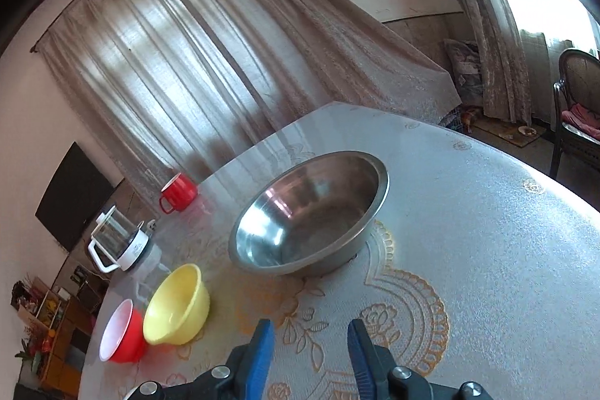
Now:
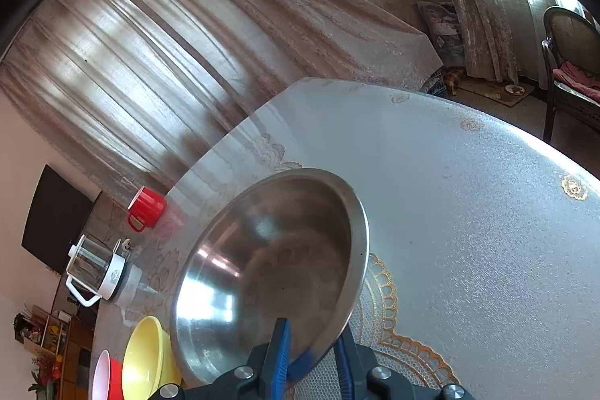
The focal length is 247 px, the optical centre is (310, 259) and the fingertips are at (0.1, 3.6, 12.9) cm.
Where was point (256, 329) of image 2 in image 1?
[292, 252]
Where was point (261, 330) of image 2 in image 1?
[296, 254]
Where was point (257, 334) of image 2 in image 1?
[292, 256]
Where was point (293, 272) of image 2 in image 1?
[333, 221]
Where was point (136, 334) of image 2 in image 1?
[168, 280]
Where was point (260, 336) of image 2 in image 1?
[294, 257]
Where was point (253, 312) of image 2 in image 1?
[294, 241]
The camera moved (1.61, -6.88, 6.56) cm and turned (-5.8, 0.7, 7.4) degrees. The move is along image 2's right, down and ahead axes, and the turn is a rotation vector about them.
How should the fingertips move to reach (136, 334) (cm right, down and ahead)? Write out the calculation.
Match in image 1: (168, 280)
Lens distortion: too large to triangulate
Depth ≈ 24.3 cm
Right of the camera ≈ -21.8 cm
Down from the camera ≈ 9.4 cm
Offset = (right, down, depth) − fingertips = (-21.8, 9.4, 24.3) − (0.1, 3.6, 12.9) = (-21.9, 5.8, 11.4) cm
Between the fingers? no
